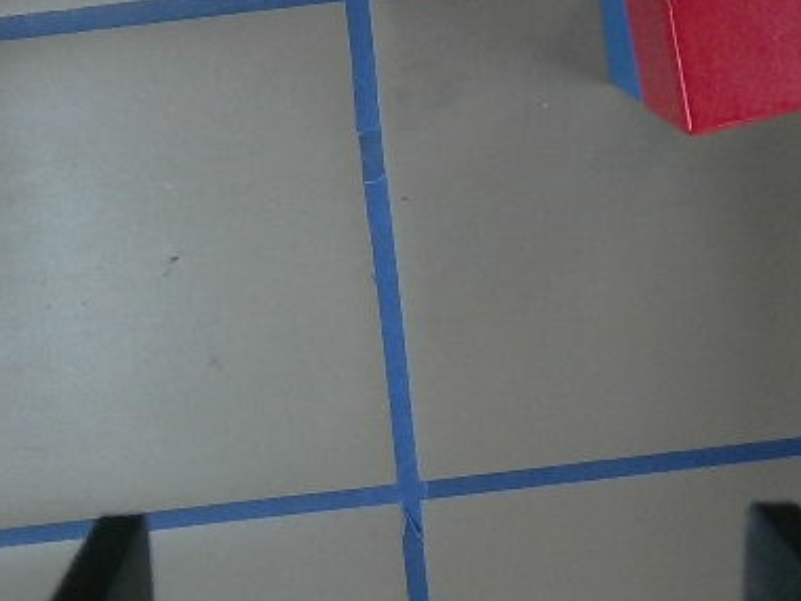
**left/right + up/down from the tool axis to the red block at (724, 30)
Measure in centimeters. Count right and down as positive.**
+10.2, -9.0

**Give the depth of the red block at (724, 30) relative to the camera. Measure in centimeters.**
31.9

